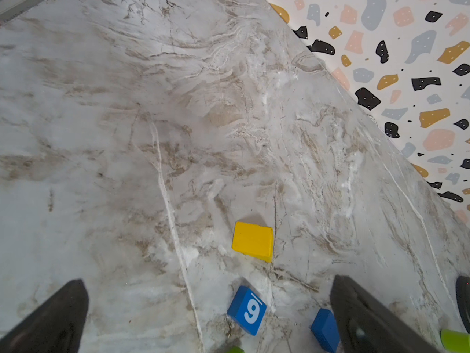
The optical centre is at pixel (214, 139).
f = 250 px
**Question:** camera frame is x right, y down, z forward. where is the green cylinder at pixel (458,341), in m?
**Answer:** (0.411, 0.290, 0.409)

